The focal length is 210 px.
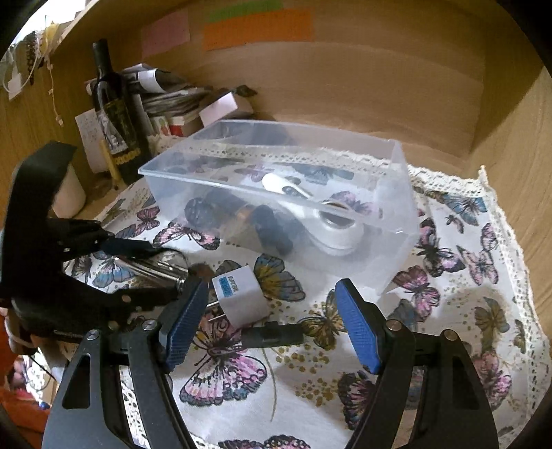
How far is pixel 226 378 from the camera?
4.67 inches

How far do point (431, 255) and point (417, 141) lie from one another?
23.8cm

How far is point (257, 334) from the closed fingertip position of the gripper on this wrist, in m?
0.041

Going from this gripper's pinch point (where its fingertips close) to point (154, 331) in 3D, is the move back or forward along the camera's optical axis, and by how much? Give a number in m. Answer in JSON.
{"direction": "back", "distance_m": 0.062}

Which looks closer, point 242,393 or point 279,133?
point 242,393

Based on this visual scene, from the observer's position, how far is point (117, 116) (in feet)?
0.782

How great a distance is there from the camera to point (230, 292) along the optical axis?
0.429 feet

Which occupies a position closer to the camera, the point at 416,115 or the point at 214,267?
the point at 214,267

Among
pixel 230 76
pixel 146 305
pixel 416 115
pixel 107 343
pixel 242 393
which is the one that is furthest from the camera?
pixel 230 76

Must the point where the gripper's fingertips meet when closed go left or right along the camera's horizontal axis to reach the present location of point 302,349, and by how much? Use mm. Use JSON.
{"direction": "right", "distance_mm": 21}

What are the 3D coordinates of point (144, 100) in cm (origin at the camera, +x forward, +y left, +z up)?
(27.2, 21.9, 22.4)

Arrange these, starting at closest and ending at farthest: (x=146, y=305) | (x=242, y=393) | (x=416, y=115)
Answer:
1. (x=242, y=393)
2. (x=146, y=305)
3. (x=416, y=115)

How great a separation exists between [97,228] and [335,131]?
287mm

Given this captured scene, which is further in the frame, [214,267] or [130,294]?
[214,267]

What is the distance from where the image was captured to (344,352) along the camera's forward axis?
0.126m

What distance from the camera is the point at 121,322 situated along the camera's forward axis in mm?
103

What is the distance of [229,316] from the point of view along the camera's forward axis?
5.24 inches

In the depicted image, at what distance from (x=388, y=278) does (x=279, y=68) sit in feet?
1.162

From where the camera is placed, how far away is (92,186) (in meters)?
0.349

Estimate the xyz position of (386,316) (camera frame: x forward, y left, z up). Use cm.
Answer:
(14.0, -9.1, -6.9)

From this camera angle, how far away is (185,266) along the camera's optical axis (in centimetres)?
18.8

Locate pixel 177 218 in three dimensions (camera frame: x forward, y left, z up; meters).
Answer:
(0.222, 0.104, 0.012)

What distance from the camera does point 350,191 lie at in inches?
10.08

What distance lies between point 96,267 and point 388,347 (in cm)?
28.1

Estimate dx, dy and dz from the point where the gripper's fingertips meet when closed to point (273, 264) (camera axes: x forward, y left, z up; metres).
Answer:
(0.055, -0.001, 0.006)

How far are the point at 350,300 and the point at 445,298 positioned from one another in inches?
5.32

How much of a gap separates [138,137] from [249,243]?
0.288m
